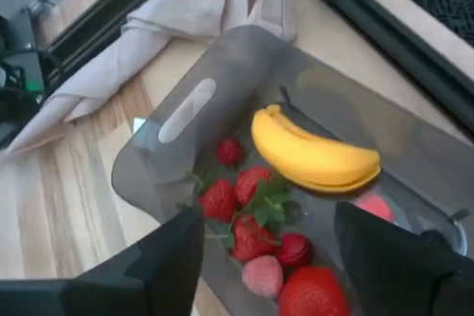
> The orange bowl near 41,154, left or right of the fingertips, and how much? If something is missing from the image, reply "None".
None
> Is the gap between the fingertips and the pinkish berry near 262,275 smaller than 70 millimetres? If something is missing from the image, reply "None".
no
